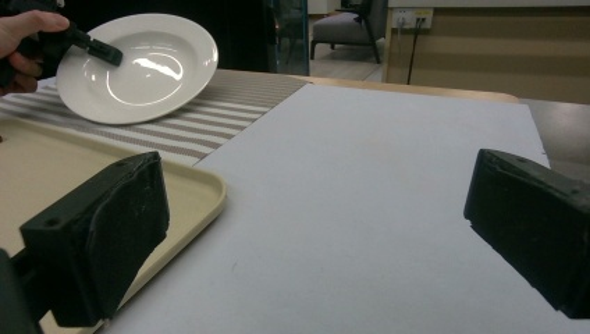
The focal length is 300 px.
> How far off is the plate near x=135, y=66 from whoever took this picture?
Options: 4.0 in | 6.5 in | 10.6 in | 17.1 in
17.1 in
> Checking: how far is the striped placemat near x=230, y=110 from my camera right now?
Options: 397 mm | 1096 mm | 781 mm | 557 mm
397 mm
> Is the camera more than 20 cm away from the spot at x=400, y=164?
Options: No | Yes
Yes
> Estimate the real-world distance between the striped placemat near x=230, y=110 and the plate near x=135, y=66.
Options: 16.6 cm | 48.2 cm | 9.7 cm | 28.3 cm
16.6 cm
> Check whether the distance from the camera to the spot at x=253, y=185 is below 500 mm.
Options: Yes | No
Yes
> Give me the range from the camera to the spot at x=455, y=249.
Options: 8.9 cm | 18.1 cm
18.1 cm
